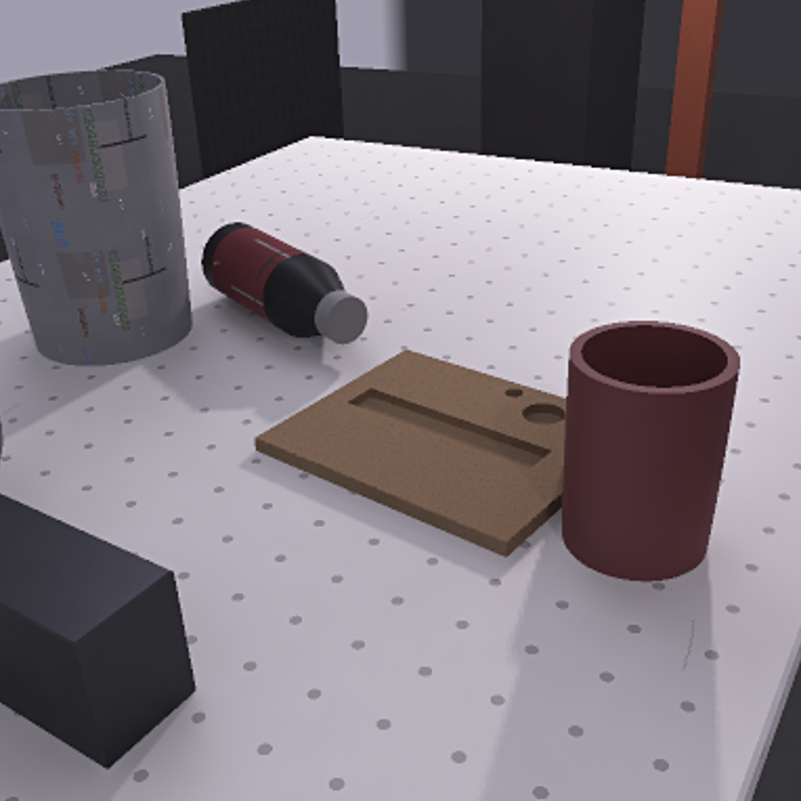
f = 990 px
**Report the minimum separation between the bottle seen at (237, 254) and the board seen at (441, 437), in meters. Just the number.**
0.028

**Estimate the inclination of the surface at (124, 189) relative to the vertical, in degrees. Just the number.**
2

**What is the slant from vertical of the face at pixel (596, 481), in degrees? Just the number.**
1

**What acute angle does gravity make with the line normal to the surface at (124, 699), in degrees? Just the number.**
90

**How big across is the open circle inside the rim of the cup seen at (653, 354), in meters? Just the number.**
0.056

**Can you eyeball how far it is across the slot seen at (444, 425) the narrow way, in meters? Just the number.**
0.021

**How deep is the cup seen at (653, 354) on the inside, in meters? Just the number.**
0.083

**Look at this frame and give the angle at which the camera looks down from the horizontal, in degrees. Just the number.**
28

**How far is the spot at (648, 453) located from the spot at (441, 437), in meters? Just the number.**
0.145

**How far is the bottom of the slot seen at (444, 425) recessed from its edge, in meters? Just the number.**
0.005

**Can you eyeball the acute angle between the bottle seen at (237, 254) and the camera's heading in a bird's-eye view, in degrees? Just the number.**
36

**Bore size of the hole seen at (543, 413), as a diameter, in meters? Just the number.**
0.023

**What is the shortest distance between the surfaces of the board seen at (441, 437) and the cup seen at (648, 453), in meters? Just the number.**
0.005

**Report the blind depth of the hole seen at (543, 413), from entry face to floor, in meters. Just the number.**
0.006

